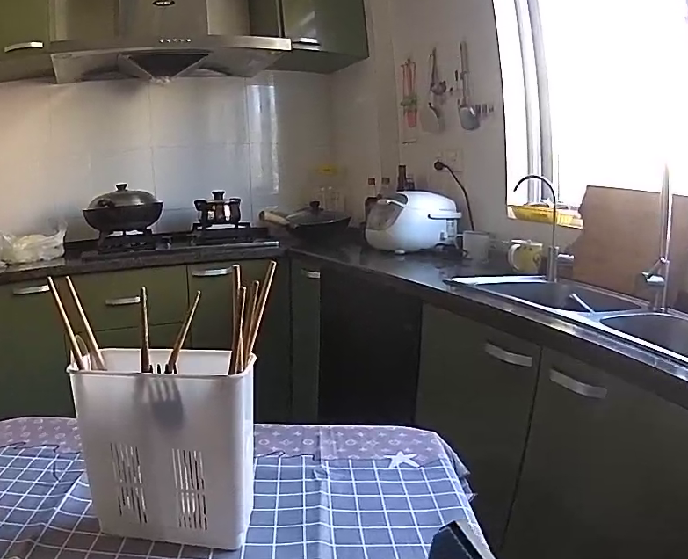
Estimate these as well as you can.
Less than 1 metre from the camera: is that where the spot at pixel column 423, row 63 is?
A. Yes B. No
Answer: B
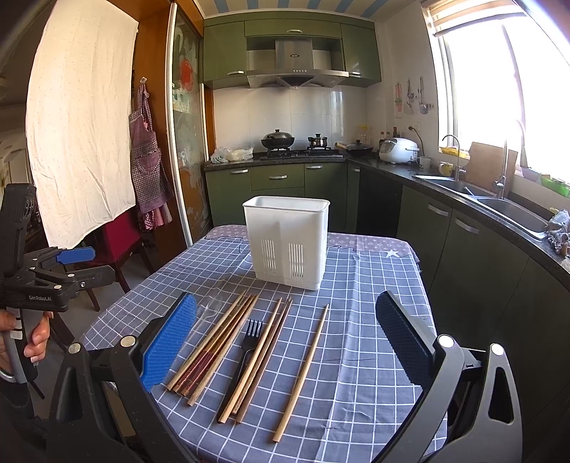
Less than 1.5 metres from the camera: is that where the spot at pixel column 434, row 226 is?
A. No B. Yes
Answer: B
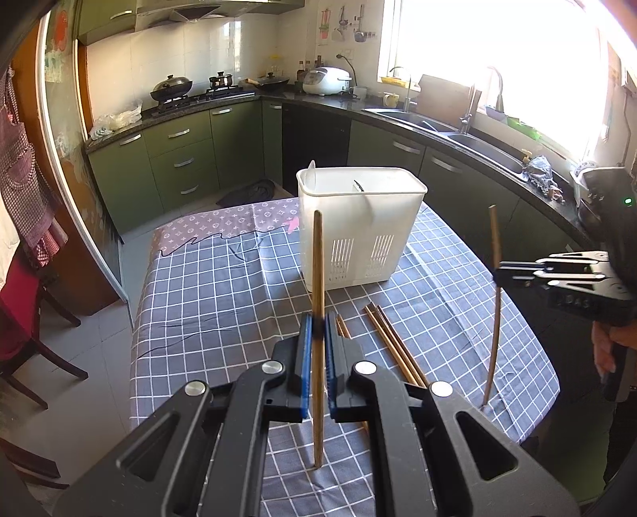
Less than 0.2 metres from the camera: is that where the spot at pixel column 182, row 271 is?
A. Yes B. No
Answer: B
